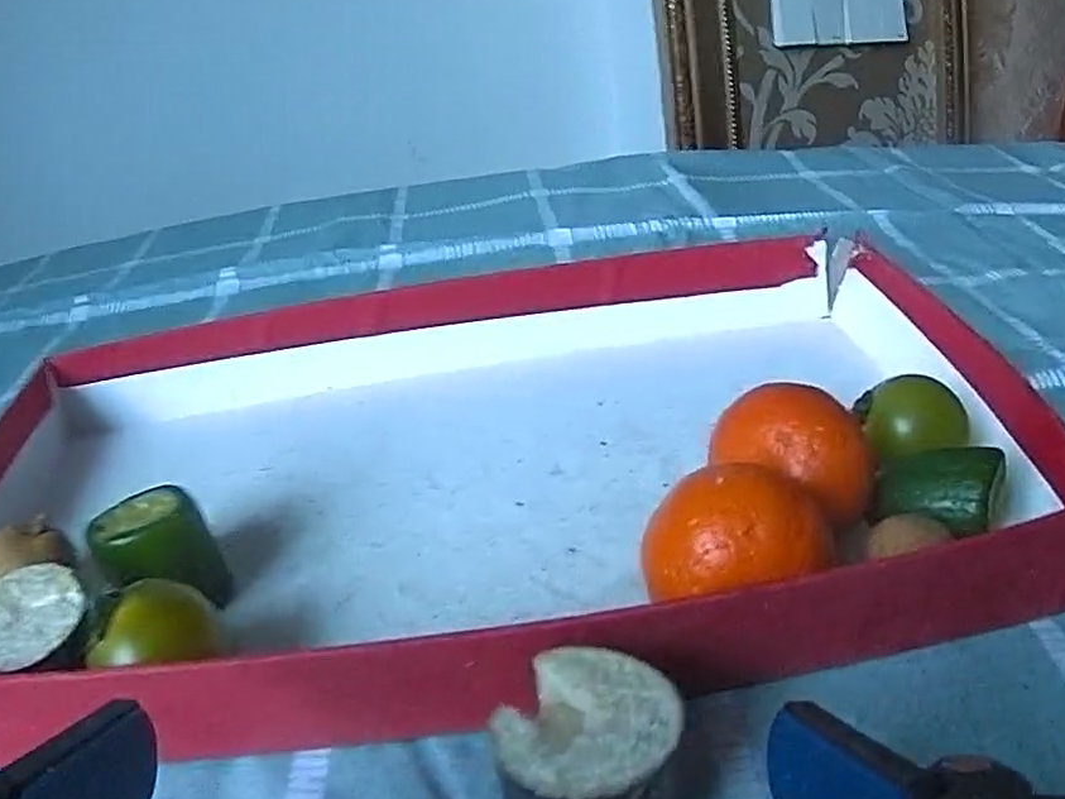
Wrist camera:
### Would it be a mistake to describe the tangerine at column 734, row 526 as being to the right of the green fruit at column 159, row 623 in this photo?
no

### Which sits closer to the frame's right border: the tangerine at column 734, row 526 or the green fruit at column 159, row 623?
the tangerine

